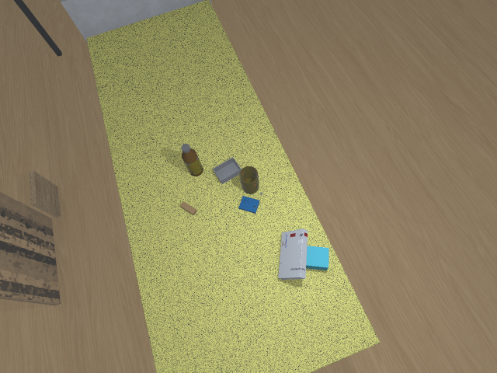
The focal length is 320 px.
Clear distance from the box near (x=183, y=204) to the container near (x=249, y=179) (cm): 18.6 centimetres
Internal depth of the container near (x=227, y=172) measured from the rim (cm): 3.0 centimetres
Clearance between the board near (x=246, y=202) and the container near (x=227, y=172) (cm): 9.0 centimetres
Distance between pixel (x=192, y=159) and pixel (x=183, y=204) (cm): 17.4 centimetres
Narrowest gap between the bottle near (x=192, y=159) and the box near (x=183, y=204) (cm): 11.3 centimetres
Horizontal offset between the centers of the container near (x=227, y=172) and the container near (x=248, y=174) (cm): 10.8 centimetres
